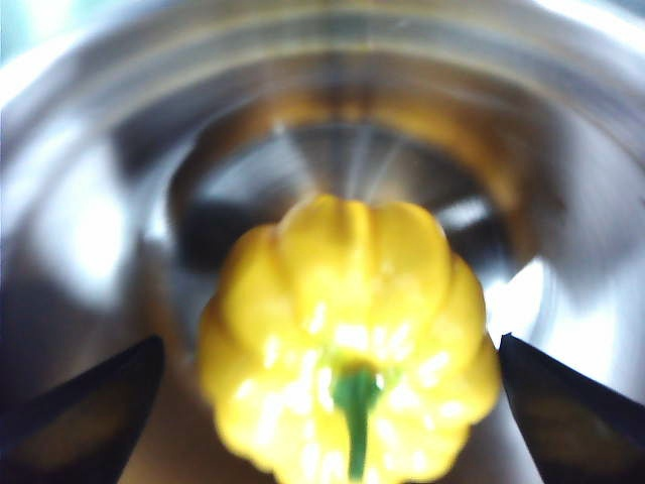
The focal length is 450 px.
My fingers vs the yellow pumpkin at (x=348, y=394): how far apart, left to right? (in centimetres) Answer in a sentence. For the fingers to line up with the yellow pumpkin at (x=348, y=394), the hand should shift 0.3 cm right.
